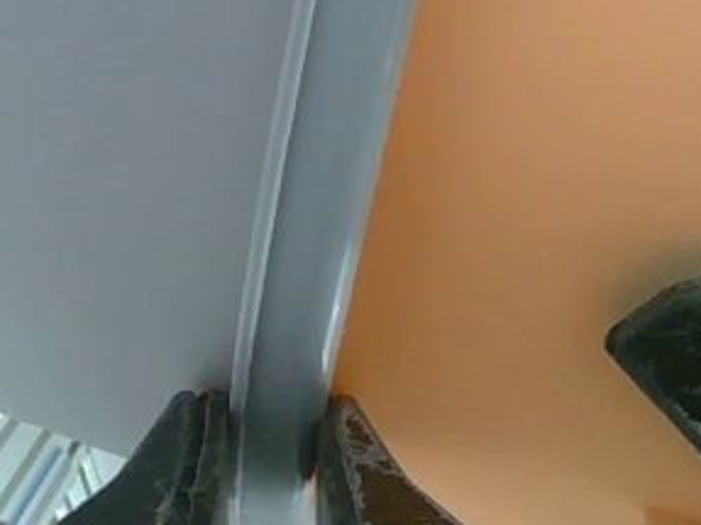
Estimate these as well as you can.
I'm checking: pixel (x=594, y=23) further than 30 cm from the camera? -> No.
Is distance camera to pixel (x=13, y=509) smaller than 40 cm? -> No.
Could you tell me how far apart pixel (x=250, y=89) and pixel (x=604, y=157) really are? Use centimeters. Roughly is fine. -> Roughly 4 cm.
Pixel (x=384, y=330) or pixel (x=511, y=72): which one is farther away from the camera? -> Pixel (x=384, y=330).
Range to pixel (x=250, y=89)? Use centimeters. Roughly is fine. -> Roughly 13 cm.
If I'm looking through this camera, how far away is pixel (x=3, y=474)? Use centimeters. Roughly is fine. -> Roughly 61 cm.
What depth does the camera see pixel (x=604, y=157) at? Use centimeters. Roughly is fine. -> Roughly 13 cm.
